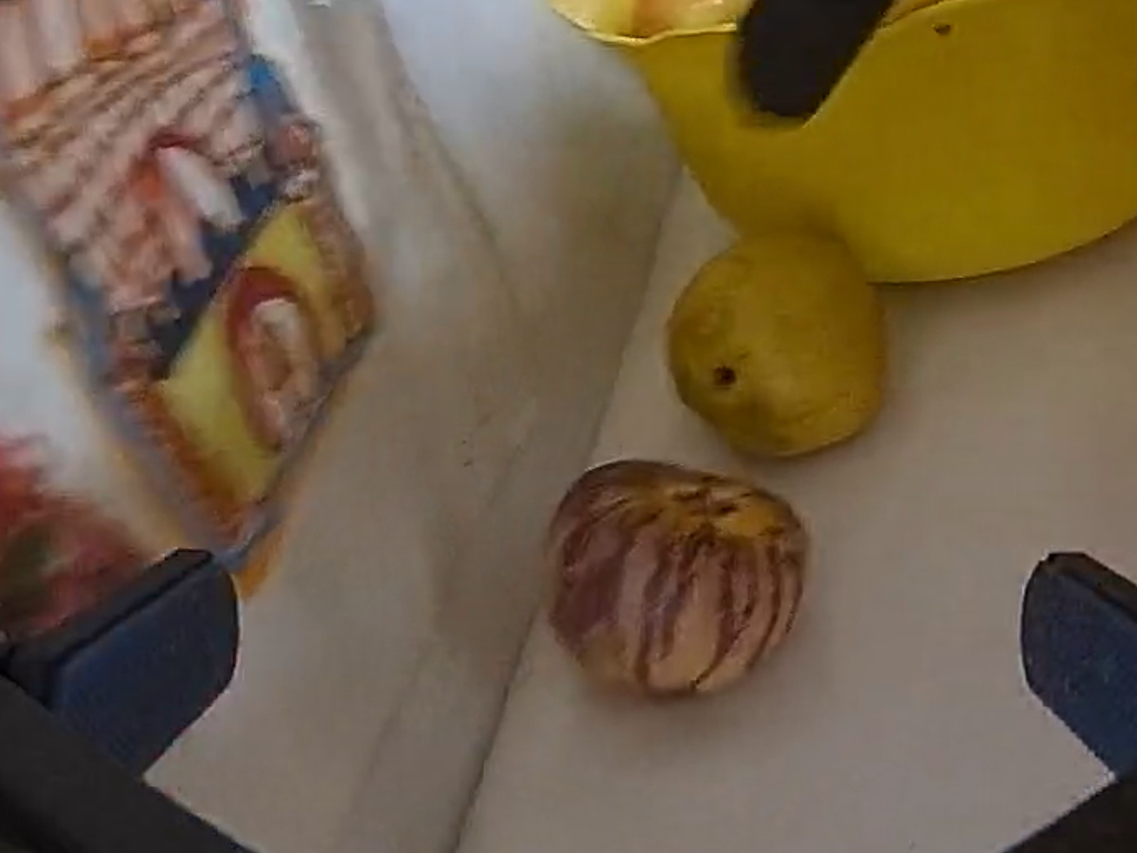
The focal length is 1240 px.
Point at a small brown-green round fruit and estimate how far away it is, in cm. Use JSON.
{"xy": [778, 330], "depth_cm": 27.9}
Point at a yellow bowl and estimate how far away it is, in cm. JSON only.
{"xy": [991, 135], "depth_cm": 28.8}
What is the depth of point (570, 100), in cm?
37.1
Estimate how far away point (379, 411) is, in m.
0.228
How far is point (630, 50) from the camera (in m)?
0.324
